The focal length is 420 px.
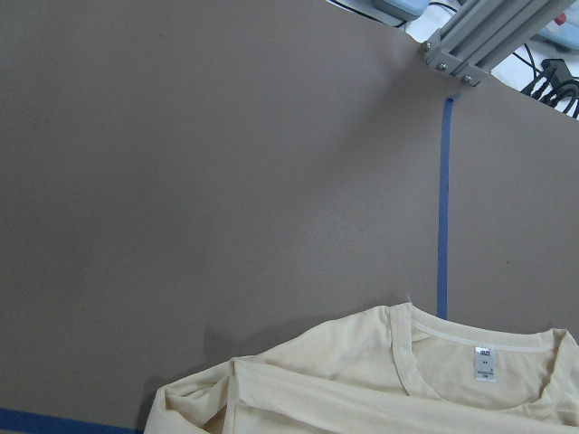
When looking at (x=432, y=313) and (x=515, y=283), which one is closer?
(x=432, y=313)

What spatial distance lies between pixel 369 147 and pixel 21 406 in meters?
0.313

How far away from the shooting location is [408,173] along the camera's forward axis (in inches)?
15.13

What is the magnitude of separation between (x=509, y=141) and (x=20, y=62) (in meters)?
0.452

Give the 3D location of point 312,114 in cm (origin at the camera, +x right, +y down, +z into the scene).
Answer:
(2.0, -9.2, 36.7)

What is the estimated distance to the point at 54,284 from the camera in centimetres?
25.5

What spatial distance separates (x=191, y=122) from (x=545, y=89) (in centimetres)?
57.6

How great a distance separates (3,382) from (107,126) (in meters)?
0.173

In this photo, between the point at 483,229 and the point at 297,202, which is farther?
the point at 483,229

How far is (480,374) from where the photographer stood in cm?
34.0

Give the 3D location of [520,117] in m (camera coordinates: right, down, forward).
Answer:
(0.258, -0.115, 0.469)

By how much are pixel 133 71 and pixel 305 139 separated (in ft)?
0.472

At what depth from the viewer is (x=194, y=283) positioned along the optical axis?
0.934ft

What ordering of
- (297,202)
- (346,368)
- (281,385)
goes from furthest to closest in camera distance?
(297,202), (346,368), (281,385)

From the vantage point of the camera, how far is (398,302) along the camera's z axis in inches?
13.26

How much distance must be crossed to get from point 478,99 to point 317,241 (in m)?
0.265

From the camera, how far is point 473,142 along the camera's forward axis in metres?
0.428

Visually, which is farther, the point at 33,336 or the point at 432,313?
the point at 432,313

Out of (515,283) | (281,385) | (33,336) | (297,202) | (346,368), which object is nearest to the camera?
(33,336)

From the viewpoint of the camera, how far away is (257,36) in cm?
37.3

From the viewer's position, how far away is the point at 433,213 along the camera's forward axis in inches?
14.92

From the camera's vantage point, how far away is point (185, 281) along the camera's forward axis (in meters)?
0.283

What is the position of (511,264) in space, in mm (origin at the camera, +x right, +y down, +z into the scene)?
(207, 42, 392)
